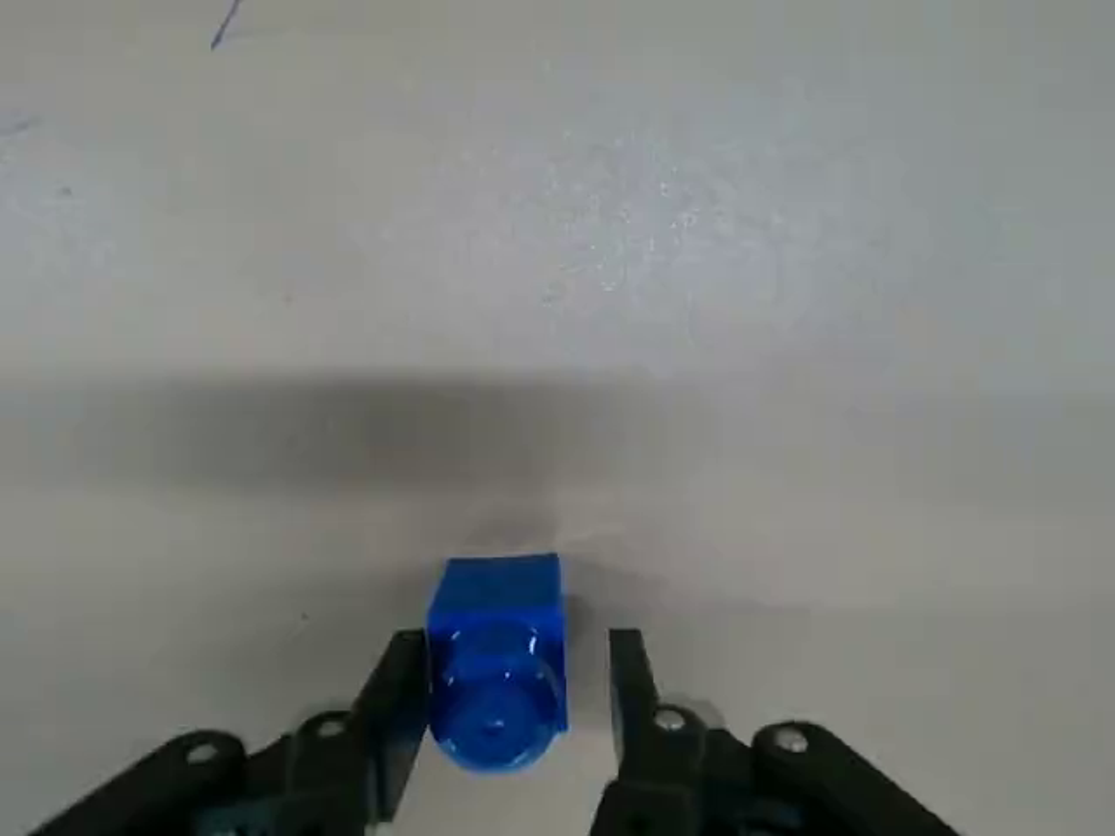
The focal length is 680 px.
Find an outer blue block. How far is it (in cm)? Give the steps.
Pixel: (497, 617)
Endpoints: (432, 666), (562, 661)
Size in the image = √((562 − 432)² + (666 − 661)²) = 130 px
Physical size ≈ 2.8 cm
Distance from the camera = focal length × physical size / size in the image = 680 × 2.8 / 130 = 14.6 cm
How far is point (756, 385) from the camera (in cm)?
17.8
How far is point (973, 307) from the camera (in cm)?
17.7
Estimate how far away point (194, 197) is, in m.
0.168
